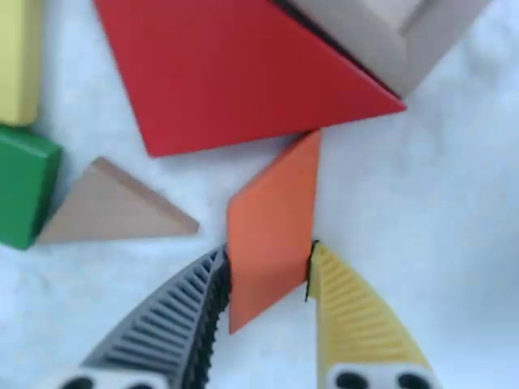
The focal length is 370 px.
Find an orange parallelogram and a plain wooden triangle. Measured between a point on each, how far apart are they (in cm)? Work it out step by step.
Orange parallelogram: pixel (272, 220), depth ≈ 10.5 cm
Plain wooden triangle: pixel (109, 209), depth ≈ 10.8 cm
Difference across the image ≈ 4.8 cm
Depth difference = 10.8 - 10.5 = 0.3 cm
Total distance = √(difference across the image² + depth difference²) = √(4.8² + 0.3²) = 4.8 cm
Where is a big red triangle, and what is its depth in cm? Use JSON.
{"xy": [236, 66], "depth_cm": 9.1}
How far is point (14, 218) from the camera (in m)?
0.108
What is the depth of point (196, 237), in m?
0.119
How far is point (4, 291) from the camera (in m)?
0.129
